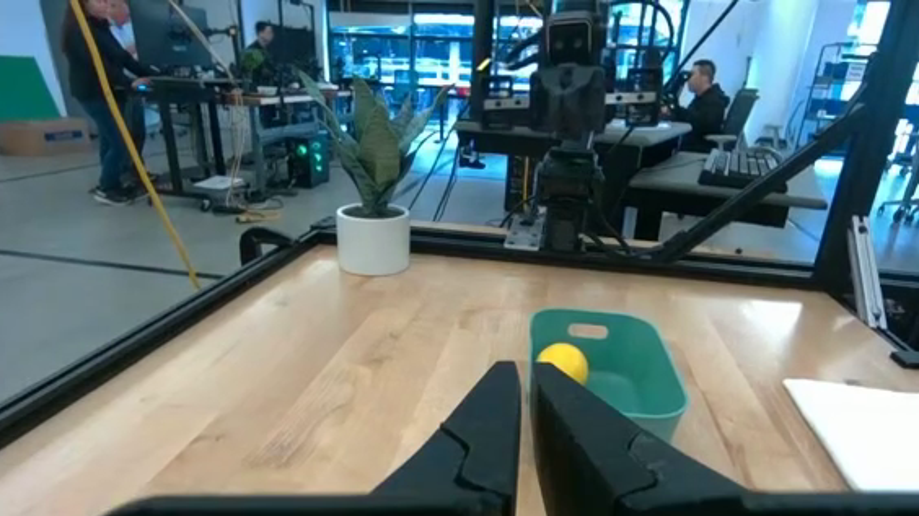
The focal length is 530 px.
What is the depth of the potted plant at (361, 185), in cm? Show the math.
Actual size ~ 21.8 cm
Edges: (352, 271), (372, 92)
Size in the image = sqrt((372 - 352)**2 + (271 - 92)**2) = 180 px
Distance = focal length * actual size / size in the image = 530 * 21.8 / 180 = 64.2 cm
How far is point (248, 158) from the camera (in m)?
4.316
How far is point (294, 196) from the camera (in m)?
4.282
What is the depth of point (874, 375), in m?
0.494
